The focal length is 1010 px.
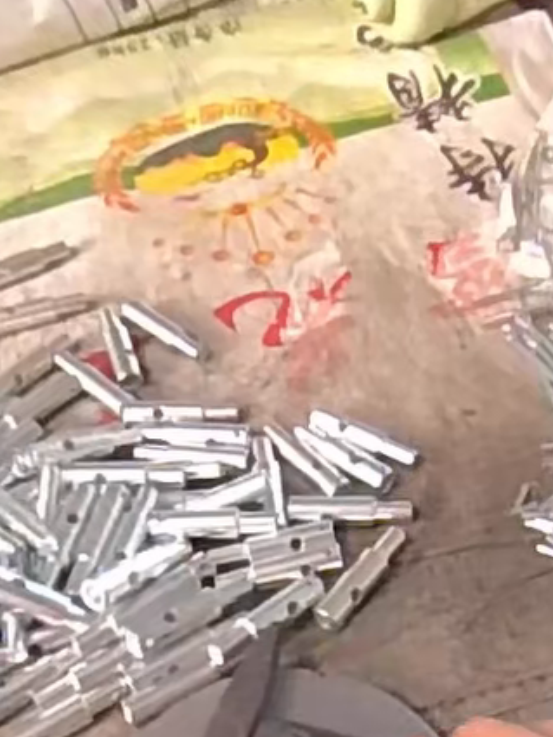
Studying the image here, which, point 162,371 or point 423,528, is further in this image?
point 162,371

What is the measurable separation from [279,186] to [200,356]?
0.14 m

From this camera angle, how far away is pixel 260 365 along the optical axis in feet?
1.59

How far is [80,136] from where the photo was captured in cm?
62.7

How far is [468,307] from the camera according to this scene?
1.650 feet

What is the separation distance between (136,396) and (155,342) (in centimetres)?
3.6

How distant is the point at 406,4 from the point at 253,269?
0.22 m

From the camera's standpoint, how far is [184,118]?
2.071 feet

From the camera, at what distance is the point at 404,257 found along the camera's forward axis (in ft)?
1.75

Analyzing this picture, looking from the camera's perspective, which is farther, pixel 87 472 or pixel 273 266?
pixel 273 266

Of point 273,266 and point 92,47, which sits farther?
point 92,47

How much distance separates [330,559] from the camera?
1.289ft

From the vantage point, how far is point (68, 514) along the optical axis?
0.41 meters

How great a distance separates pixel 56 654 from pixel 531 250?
12.22 inches

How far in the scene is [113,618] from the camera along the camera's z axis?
37.1cm

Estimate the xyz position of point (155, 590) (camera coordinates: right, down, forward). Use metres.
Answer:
(-0.046, 0.084, 0.380)

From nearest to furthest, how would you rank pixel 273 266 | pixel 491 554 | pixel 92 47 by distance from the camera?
pixel 491 554 < pixel 273 266 < pixel 92 47

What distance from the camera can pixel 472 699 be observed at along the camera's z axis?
35.4cm

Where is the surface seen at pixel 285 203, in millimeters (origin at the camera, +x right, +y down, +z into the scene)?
(5, -90, 573)

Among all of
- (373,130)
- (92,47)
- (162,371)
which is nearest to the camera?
(162,371)

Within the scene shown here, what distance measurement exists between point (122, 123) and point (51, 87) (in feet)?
0.20

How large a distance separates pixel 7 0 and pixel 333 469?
40.8 cm

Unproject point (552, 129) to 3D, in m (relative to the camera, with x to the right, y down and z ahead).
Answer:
(0.159, -0.137, 0.593)
